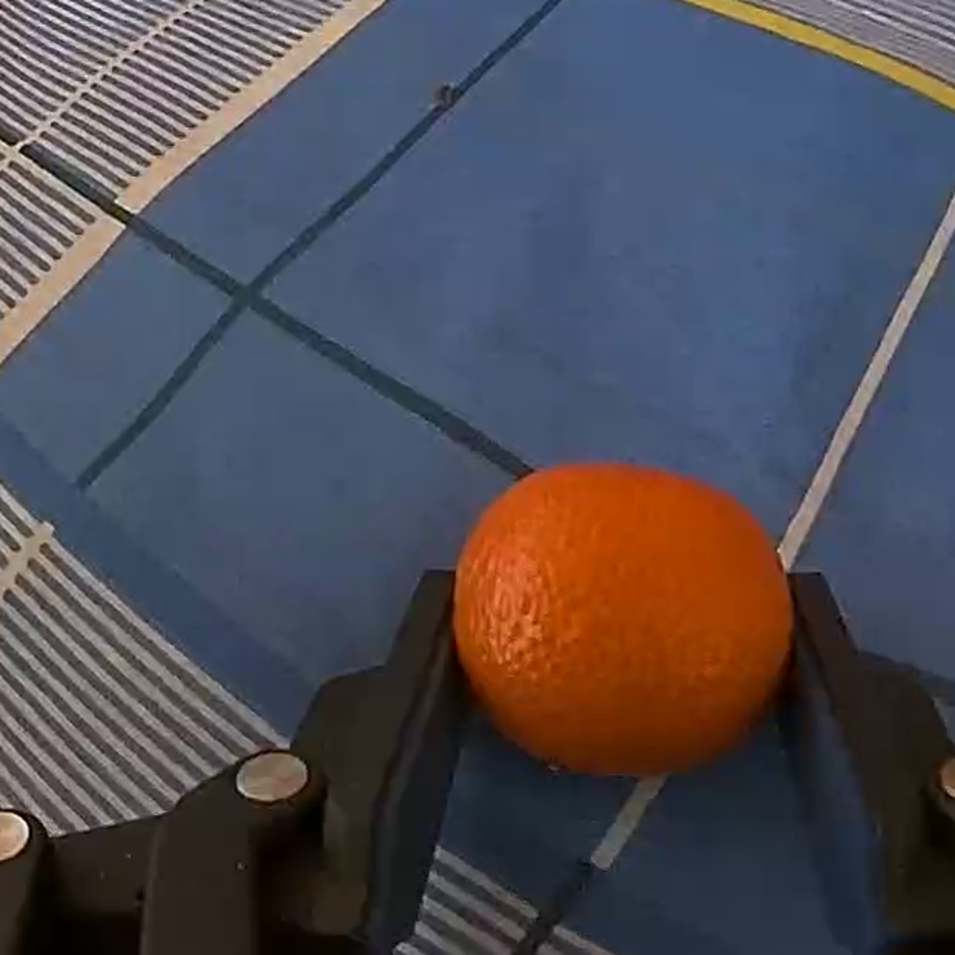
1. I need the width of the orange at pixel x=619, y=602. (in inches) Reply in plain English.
For the orange at pixel x=619, y=602, the width is 1.4 inches.
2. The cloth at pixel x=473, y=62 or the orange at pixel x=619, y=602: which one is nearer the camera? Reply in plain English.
Depth-wise, of the cloth at pixel x=473, y=62 and the orange at pixel x=619, y=602, the nearer is the orange.
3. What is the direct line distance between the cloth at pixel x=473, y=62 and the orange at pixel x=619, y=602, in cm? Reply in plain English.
The vector from the cloth at pixel x=473, y=62 to the orange at pixel x=619, y=602 has a length of 12.9 centimeters.
